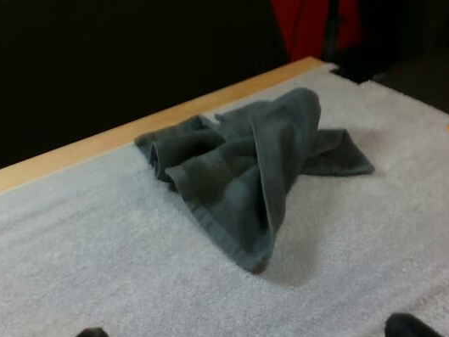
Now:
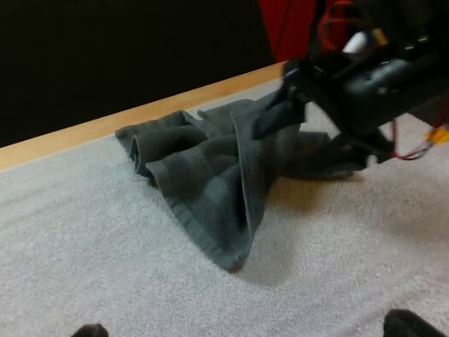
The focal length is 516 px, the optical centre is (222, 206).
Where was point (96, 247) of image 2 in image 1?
[120, 254]
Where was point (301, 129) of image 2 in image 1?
[319, 127]
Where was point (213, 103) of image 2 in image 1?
[230, 106]
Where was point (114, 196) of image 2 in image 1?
[135, 203]
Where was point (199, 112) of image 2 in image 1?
[216, 116]
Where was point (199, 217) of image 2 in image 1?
[220, 220]
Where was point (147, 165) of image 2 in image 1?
[166, 170]
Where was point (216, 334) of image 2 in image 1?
[242, 335]
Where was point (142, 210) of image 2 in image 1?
[163, 216]
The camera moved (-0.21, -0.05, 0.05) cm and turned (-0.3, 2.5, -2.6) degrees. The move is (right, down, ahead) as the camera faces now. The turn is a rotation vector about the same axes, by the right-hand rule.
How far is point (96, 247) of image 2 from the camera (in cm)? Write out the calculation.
Same point in image 1: (120, 254)
Lens distortion: small
Corrected for the turn = (120, 254) rotated by (0.3, -2.5, 2.6) degrees = (94, 246)
Disparity in x = 94 - 96 = -2 px, too small to triangulate
Depth: about 49.9 cm
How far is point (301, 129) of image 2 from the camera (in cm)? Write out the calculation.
Same point in image 1: (319, 127)
Lens distortion: small
Corrected for the turn = (319, 127) rotated by (0.3, -2.5, 2.6) degrees = (299, 129)
Disparity in x = 299 - 301 = -2 px, too small to triangulate
Depth: about 73.9 cm
